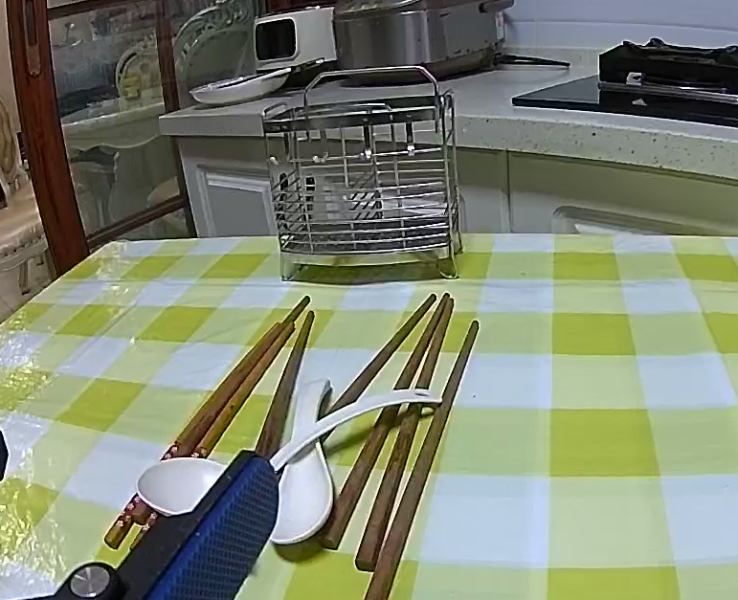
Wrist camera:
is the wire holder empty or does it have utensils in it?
It looks empty, with no utensils in it.

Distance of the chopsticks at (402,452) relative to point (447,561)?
8 cm

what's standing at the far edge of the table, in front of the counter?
a metal wire rack

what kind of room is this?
a kitchen

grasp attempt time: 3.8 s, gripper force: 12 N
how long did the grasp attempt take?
3.8 s

